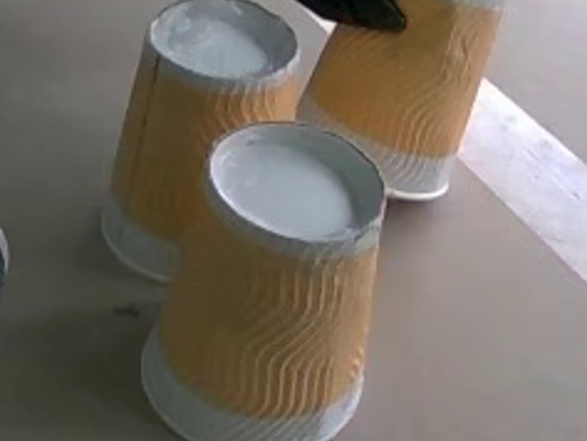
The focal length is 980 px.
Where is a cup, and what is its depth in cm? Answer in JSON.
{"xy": [256, 355], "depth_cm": 27.5}
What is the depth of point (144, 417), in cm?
30.2
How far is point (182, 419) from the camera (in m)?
0.294
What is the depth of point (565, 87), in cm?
48.6
